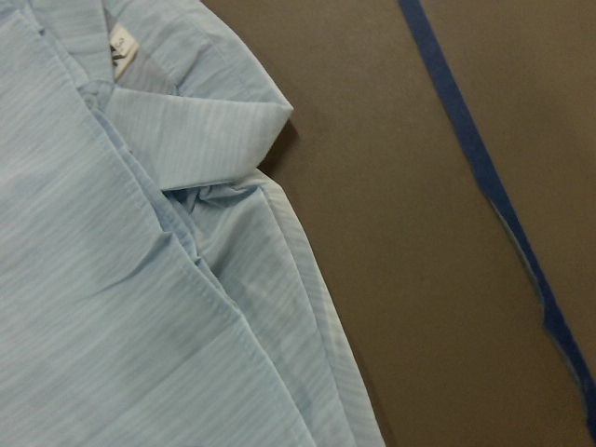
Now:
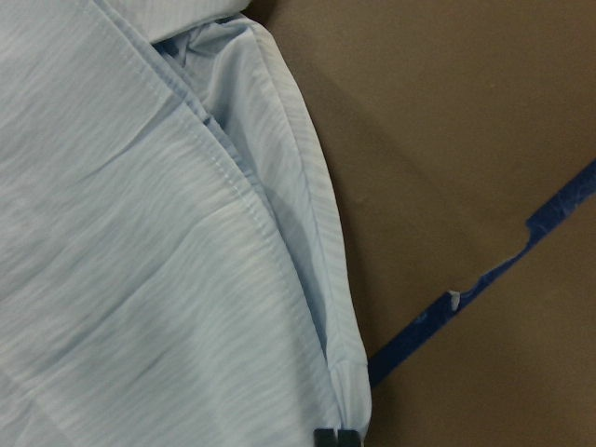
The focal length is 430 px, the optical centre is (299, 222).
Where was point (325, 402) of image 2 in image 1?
out of view
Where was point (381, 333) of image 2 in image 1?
out of view
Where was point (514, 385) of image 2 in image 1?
out of view
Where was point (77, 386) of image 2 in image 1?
out of view
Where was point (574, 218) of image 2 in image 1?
out of view
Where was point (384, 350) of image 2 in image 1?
out of view
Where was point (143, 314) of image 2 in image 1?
out of view
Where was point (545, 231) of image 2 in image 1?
out of view
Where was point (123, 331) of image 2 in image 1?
out of view
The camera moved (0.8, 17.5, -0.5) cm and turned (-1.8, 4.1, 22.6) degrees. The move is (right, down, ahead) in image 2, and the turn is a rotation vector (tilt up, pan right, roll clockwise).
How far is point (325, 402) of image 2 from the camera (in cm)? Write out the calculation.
Match in image 1: out of view, so can't triangulate
Depth by eye ≈ 16.4 cm
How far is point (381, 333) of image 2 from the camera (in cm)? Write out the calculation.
Match in image 1: out of view, so can't triangulate
Depth by eye ≈ 18.9 cm
